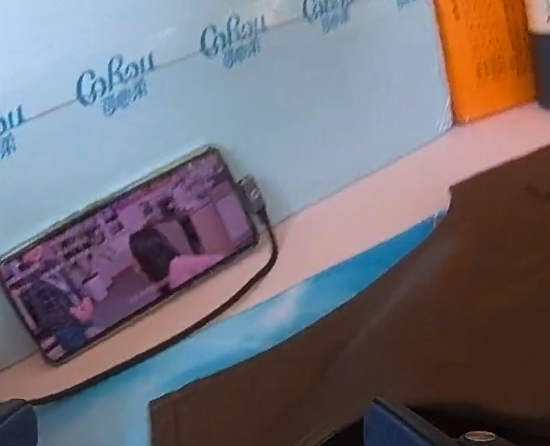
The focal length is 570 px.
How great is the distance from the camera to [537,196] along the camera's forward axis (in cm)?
34.1

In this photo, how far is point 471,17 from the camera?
505 millimetres

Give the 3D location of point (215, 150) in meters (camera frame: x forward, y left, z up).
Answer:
(0.376, 0.039, 0.048)

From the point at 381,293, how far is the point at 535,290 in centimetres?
7.9

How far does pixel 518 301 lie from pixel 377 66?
0.265 m

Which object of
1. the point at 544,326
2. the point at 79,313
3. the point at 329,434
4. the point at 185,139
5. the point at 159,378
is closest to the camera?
the point at 329,434

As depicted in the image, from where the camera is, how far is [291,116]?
41.6 cm

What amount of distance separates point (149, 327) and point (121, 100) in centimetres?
14.2

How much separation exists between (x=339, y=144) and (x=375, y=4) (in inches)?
4.77

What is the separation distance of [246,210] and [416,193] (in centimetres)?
13.2

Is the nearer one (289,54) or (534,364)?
(534,364)

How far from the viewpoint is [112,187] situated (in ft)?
1.138

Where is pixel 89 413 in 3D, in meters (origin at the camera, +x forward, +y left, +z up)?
(0.273, 0.095, -0.098)

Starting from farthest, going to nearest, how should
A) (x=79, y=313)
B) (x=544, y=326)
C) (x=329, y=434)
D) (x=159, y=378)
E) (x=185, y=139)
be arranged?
(x=185, y=139) > (x=79, y=313) > (x=159, y=378) > (x=544, y=326) > (x=329, y=434)

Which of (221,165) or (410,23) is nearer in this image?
(221,165)

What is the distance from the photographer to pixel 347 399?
21.2 cm

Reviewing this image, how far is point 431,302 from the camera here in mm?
261

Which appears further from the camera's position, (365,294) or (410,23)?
(410,23)

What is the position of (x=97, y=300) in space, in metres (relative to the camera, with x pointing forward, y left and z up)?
(0.338, 0.109, -0.047)

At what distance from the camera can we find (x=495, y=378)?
0.204 metres

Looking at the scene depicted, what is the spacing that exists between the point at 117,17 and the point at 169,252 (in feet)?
0.503

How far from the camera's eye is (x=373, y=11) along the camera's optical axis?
0.441 m

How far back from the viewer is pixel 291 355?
0.262 metres
